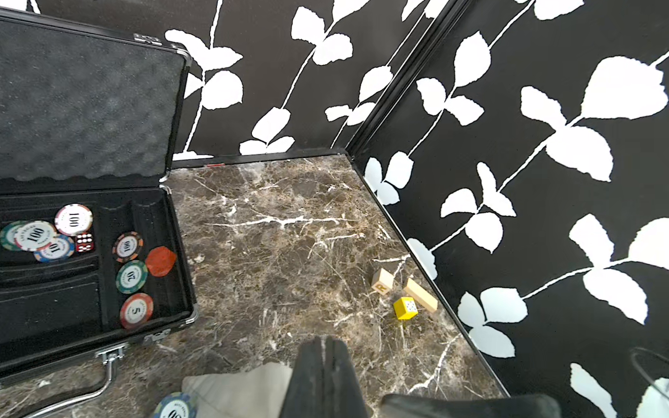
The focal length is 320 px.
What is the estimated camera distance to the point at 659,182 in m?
0.514

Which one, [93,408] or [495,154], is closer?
[93,408]

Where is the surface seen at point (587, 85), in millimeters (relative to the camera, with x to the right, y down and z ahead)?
(431, -200, 547)

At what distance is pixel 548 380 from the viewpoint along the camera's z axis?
69.1 cm

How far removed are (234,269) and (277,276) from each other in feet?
0.238

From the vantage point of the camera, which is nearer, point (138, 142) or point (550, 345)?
point (138, 142)

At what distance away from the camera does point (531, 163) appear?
0.632 m

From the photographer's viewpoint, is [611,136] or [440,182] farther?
[440,182]

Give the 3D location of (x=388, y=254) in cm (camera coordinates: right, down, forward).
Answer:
(11.6, 9.0, 73.2)

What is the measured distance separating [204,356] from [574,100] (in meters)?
0.702

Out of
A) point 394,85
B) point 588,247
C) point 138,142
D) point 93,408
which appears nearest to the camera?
point 93,408

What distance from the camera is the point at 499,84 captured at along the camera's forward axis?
0.644 meters

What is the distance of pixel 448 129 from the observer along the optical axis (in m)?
0.738

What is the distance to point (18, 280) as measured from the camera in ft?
1.208

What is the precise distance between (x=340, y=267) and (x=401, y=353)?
173 millimetres

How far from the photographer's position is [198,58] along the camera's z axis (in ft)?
1.526

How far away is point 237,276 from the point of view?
523mm

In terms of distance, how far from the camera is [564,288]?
63.7 cm

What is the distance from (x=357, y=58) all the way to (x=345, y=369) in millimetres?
657

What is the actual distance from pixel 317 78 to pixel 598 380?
73.6cm

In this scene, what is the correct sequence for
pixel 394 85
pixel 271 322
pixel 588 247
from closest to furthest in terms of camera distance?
1. pixel 271 322
2. pixel 588 247
3. pixel 394 85

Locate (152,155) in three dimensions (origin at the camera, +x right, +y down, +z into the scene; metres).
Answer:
(-0.272, -0.075, 0.467)

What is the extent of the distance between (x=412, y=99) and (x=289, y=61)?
1.173 feet
